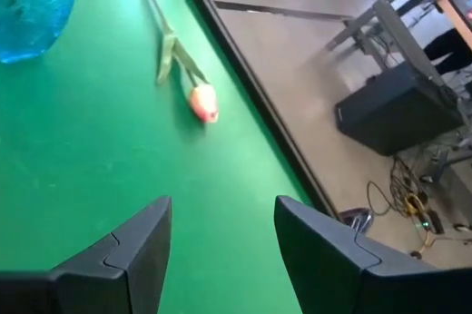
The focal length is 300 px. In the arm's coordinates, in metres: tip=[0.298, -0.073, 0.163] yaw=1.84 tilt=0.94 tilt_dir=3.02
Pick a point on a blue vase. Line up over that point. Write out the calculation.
Blue vase: pixel (19, 25)
Going straight down, the gripper lands at: (116, 269)
Error right in the image ≈ -0.115 m
Error up in the image ≈ 0.169 m
Image right, in the arm's axes = (cos(yaw), sin(yaw)) = (cos(1.84), sin(1.84)) = (-0.266, 0.964)
Image up, in the arm's axes = (-sin(yaw), cos(yaw)) = (-0.964, -0.266)
Move = error right × image right + error up × image up = -0.115 × (-0.266, 0.964) + 0.169 × (-0.964, -0.266) = (-0.132, -0.156) m
New position = tip + move = (0.298, -0.073) + (-0.132, -0.156) = (0.166, -0.229) m
Length of the move = √((-0.132)² + (-0.156)²) = 0.204 m
Lined up before moving (within 0.02 m)? 0.204 ≥ 0.02, so no
